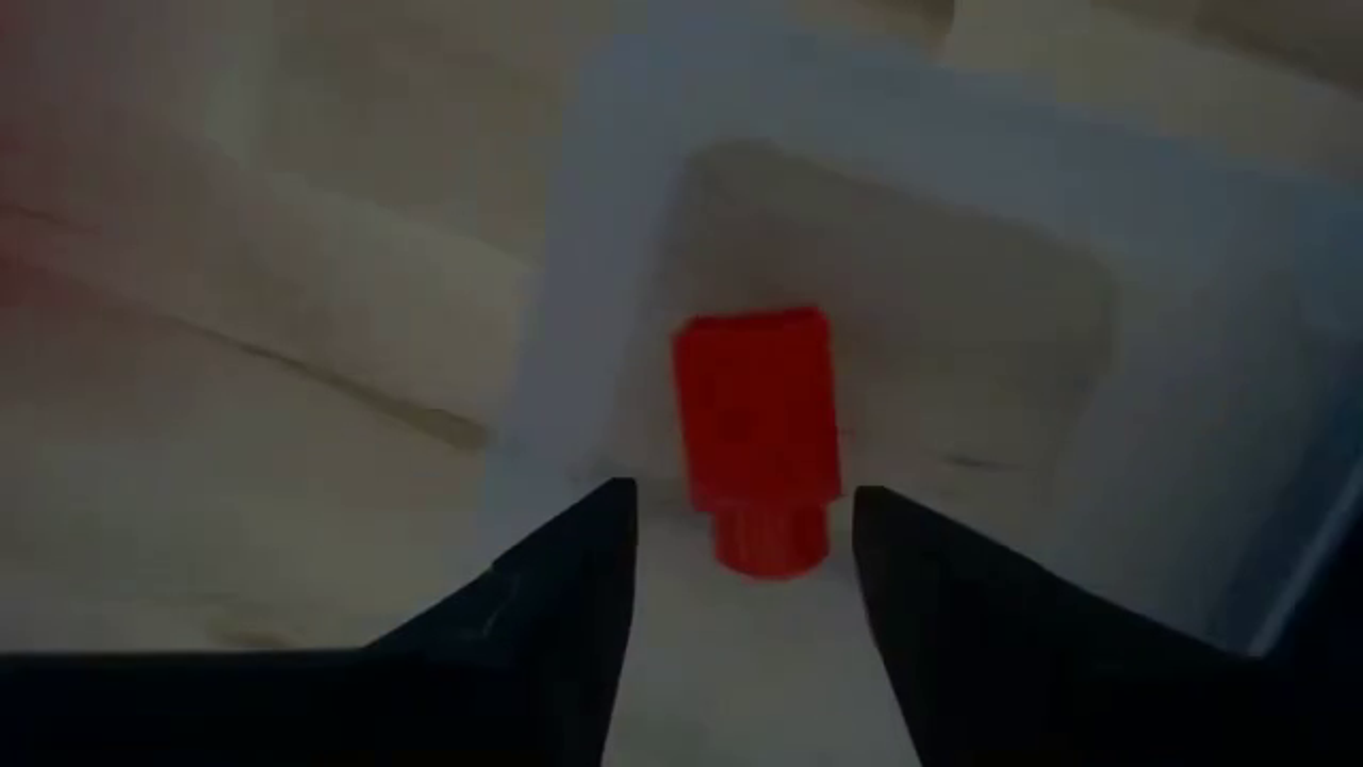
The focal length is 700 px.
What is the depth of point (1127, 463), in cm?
17.1
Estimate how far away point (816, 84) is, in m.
0.16
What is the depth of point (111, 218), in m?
0.18
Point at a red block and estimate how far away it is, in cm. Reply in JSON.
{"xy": [754, 427], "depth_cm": 14.7}
